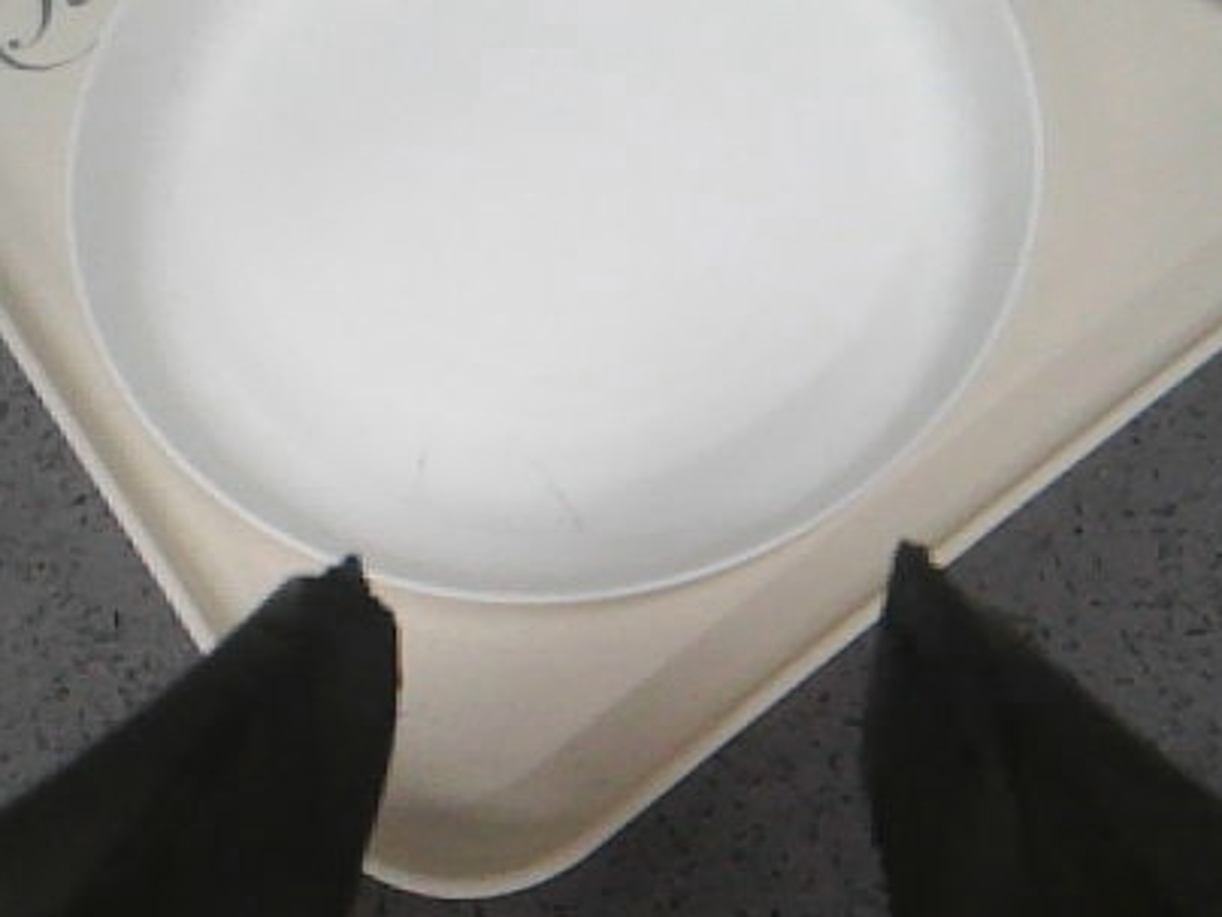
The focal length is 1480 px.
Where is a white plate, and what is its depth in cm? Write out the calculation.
Position in the image: (555, 183)
Edges: (74, 178), (1035, 178)
Apparent span = 1035 - 74 = 961 px
True span: about 18.3 cm
Distance from the camera = focal length * true span / apparent span = 1480 * 18.3 / 961 = 28.2 cm
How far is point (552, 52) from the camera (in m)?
0.312
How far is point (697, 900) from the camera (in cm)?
24.4
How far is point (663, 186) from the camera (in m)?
0.298
